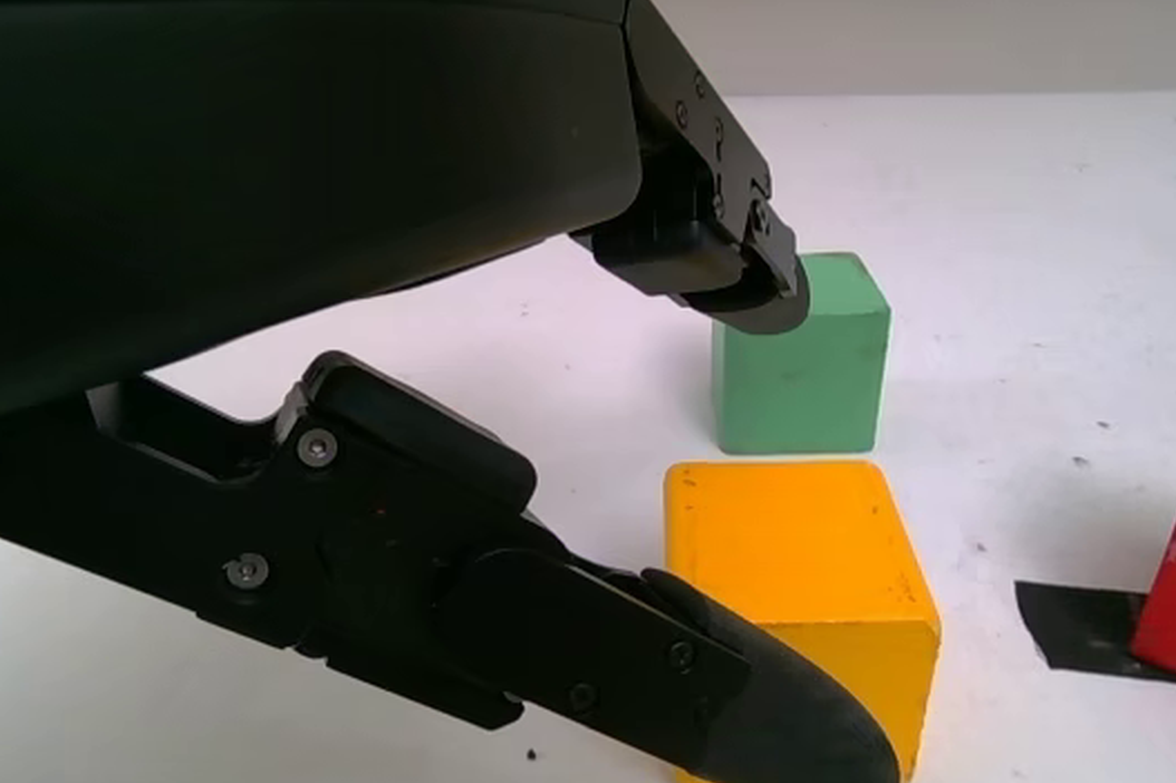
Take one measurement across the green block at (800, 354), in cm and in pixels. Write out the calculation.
Physical span ~ 4.8 cm
Edges: (712, 354), (884, 354)
Apparent span = 884 - 712 = 172 px
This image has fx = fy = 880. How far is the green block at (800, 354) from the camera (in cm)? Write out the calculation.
Depth = focal length * physical span / apparent span = 880 * 4.8 / 172 = 24.6 cm
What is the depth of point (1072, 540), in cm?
22.1
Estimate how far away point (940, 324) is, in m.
0.327
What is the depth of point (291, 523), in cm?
8.1
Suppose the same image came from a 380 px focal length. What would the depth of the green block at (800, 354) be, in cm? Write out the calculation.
Depth = focal length * physical span / apparent span = 380 * 4.8 / 172 = 10.6 cm
